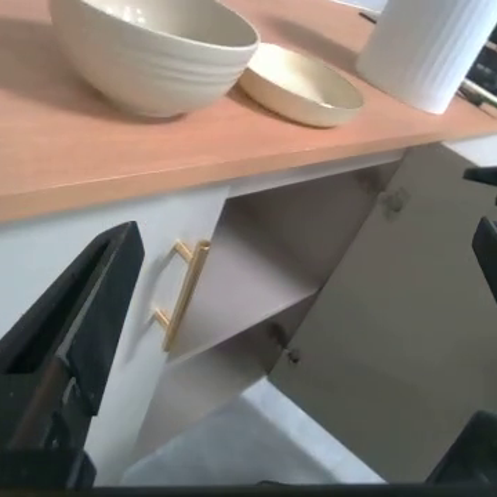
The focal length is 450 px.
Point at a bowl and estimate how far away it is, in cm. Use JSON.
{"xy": [160, 53], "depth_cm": 25.7}
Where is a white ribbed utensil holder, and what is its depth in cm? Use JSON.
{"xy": [431, 33], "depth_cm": 58.3}
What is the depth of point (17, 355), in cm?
7.9
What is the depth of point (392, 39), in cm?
60.4
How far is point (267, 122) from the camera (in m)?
0.391
